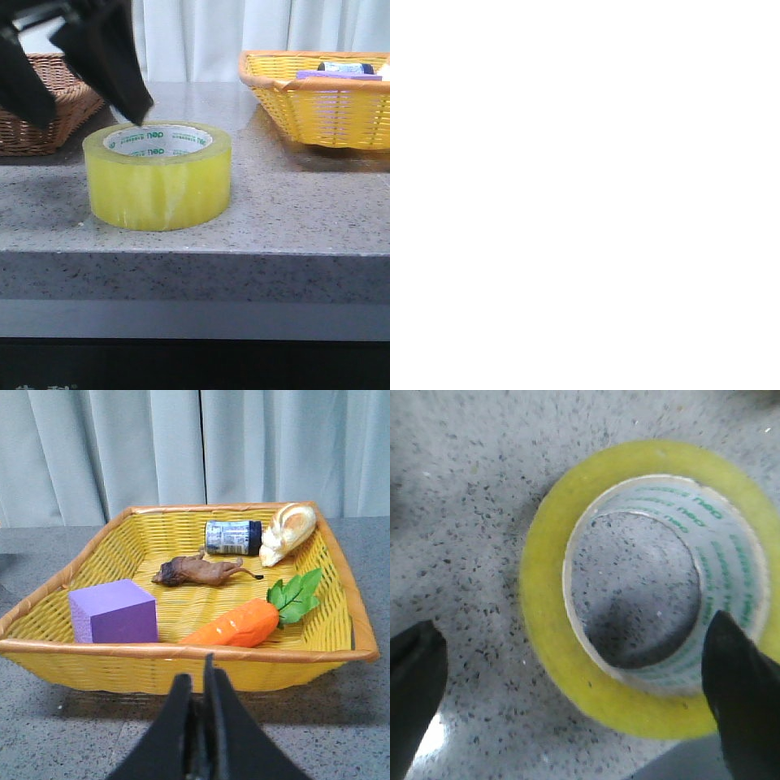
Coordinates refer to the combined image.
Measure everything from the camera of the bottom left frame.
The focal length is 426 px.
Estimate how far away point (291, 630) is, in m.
0.427
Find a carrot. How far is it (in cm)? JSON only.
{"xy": [235, 626], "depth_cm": 36.4}
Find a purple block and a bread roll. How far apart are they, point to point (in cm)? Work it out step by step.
Purple block: pixel (112, 611), depth ~ 33.6 cm
Bread roll: pixel (287, 532), depth ~ 50.2 cm
Gap in the image plane ~ 19.3 cm
Depth gap = 50.2 - 33.6 = 16.6 cm
Total distance = sqrt(gap in the image plane**2 + depth gap**2) = sqrt(19.3**2 + 16.6**2) = 25.5 cm
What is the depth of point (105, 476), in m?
0.767
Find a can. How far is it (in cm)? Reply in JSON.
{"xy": [233, 537], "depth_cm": 60.1}
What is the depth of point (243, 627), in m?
0.365
